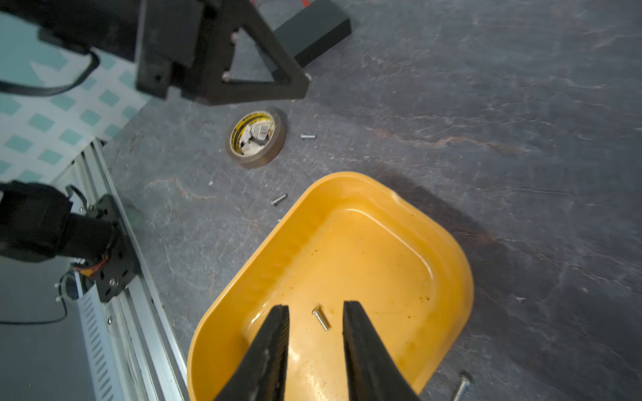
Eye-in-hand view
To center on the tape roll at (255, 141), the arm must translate left.
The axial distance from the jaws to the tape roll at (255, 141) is 30.6 centimetres.
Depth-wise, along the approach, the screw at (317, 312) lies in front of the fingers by 10.2 centimetres.
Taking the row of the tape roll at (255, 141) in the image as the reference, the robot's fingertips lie below it.
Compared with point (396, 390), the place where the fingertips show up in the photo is higher.
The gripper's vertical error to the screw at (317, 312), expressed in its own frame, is 12.7 centimetres down.
